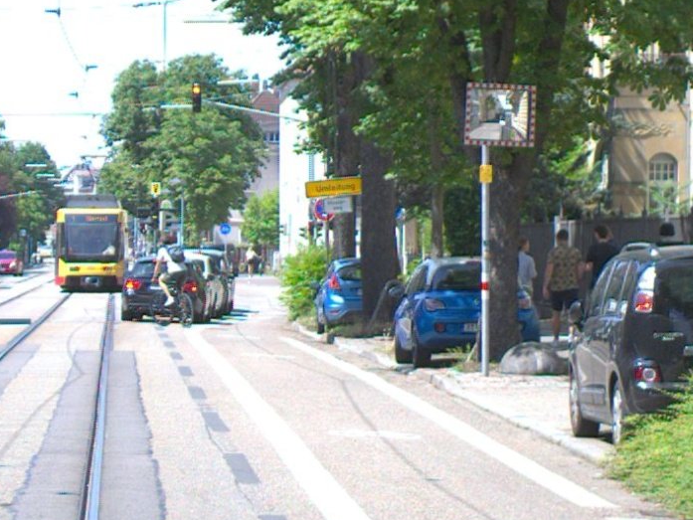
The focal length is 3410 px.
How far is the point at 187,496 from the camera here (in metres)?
21.2

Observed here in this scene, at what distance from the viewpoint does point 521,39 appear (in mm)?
41953

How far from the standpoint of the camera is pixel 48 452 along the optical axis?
24873 millimetres

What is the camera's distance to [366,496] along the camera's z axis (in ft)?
70.7

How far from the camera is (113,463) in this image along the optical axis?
24.1 metres

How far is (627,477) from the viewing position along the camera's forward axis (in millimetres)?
24834
